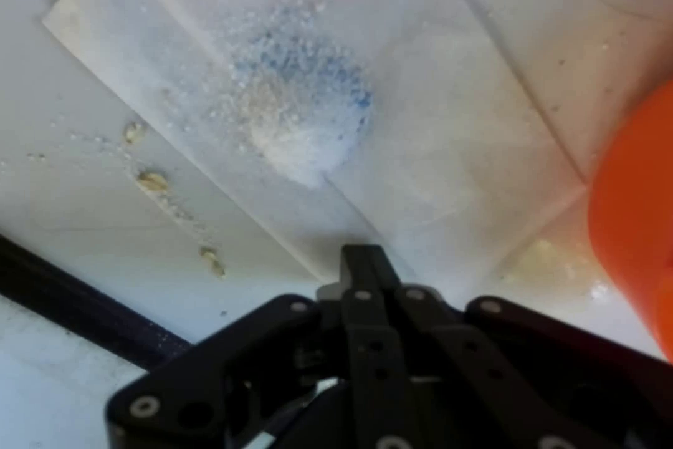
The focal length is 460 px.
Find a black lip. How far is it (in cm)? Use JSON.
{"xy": [50, 290], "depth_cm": 17.1}
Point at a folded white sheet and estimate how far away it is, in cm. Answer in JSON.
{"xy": [437, 181], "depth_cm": 16.5}
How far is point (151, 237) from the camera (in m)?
0.169
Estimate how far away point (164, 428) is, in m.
0.082
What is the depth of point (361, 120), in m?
0.153
